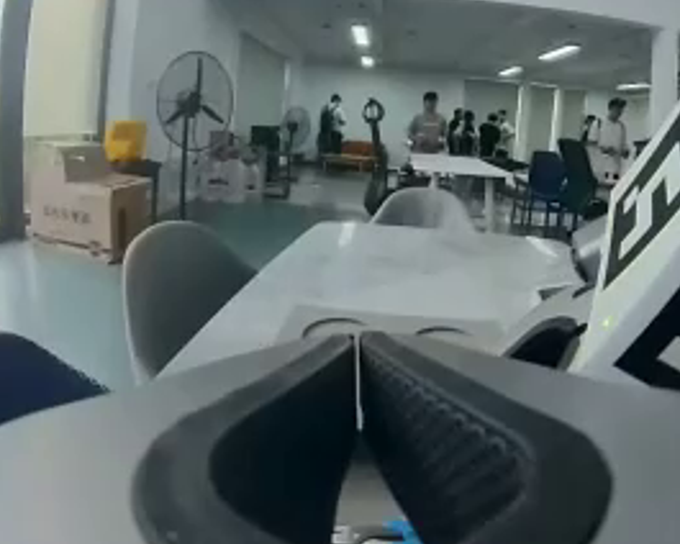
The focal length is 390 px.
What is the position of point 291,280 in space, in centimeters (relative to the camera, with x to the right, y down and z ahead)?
(-8.2, 1.7, 67.6)

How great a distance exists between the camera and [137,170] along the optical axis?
2.693 m

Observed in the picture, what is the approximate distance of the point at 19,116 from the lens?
1932 mm

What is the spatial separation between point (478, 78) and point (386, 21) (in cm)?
221.9

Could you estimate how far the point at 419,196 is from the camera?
1.233 metres

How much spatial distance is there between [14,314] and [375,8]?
4148mm

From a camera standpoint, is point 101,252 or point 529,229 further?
point 529,229

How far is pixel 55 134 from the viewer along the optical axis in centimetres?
233.1

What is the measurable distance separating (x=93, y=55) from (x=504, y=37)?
4574 millimetres

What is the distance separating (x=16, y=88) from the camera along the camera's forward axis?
183.4cm

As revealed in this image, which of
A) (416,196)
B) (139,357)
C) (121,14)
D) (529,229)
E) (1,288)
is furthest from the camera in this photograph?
(529,229)

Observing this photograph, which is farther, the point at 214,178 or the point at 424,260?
the point at 214,178

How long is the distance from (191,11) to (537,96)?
534.8 cm

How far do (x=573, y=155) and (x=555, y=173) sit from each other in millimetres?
372

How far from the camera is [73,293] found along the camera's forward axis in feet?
5.992

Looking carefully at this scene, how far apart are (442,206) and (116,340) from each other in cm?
143.5

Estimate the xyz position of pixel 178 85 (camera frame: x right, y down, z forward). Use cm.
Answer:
(-116.2, -123.7, 236.8)

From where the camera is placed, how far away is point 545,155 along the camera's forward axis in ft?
9.840

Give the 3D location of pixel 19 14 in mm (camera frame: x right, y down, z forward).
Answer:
(-2059, -1410, 1624)

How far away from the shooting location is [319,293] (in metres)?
0.631

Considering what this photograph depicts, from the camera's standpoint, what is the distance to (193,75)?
7.918 ft

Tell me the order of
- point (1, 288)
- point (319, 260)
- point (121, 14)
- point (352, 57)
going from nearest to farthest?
point (319, 260)
point (1, 288)
point (121, 14)
point (352, 57)
